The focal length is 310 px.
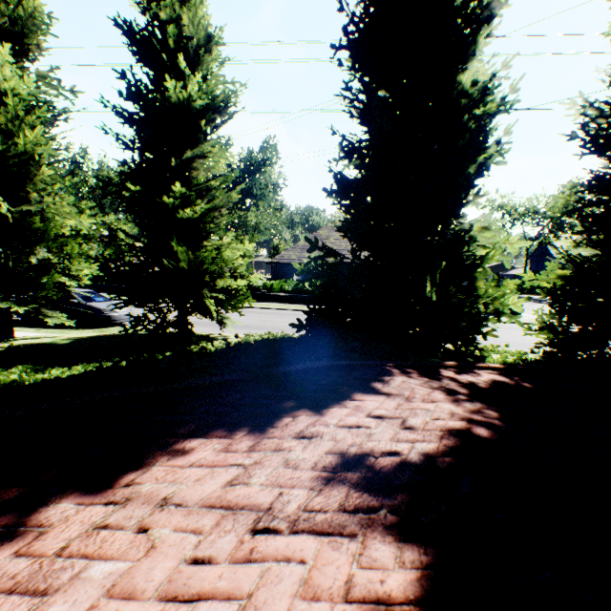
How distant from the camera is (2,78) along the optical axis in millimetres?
7629

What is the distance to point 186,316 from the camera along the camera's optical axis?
323 inches

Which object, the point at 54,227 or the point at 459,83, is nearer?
the point at 459,83

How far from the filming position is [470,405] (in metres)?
3.50

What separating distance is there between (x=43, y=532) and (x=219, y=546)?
937 mm

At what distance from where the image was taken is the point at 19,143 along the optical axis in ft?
25.9

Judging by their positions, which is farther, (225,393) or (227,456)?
(225,393)

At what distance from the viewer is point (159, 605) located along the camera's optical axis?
129cm

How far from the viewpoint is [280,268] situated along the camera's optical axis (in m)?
28.2

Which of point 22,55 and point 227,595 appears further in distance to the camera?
point 22,55

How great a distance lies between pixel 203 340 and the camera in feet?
25.5

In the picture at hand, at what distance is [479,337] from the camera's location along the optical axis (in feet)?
50.4

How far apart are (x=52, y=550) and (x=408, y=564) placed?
1763mm

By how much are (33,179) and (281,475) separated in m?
10.8

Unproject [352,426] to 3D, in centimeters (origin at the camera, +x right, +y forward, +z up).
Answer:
(44, 284, -112)

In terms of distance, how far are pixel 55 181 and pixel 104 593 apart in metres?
11.4

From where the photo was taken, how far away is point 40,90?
8.46 metres

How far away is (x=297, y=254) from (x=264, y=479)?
27.1 m

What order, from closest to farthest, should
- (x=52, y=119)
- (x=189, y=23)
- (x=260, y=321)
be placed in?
(x=189, y=23)
(x=52, y=119)
(x=260, y=321)

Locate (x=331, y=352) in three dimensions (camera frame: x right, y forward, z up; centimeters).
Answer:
(43, 495, -77)

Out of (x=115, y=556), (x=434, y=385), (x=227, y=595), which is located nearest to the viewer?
(x=227, y=595)

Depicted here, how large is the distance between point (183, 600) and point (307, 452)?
1.22 metres

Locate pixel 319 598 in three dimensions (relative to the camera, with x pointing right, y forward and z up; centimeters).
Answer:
(6, 135, -129)
